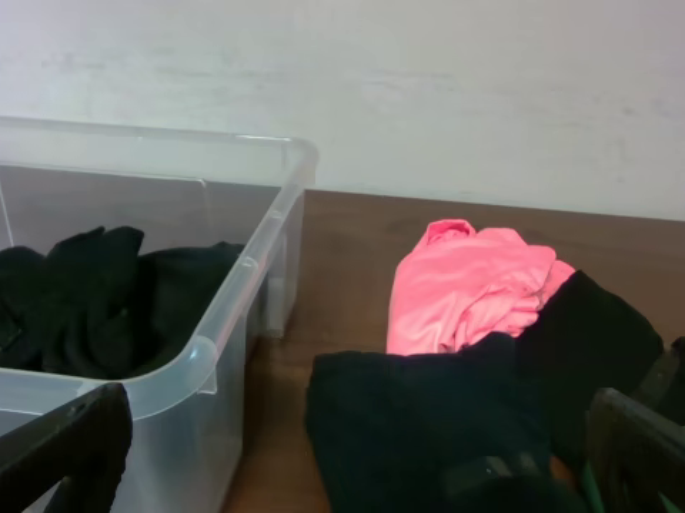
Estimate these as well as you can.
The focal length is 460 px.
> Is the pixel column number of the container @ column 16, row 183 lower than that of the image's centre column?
Yes
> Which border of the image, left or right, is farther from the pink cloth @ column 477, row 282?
Left
